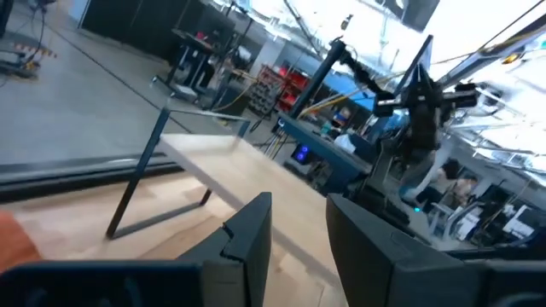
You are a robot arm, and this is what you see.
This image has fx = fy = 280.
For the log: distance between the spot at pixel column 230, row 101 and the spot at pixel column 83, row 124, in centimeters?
Approx. 204.2 cm.
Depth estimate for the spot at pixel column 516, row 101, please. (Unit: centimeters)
Approx. 342.1 cm.
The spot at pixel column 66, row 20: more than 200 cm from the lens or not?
Yes.
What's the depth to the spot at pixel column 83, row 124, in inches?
Approx. 72.8 in.
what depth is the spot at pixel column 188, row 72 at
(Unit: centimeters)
Approx. 343.7 cm.
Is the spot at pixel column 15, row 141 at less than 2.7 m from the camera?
Yes.
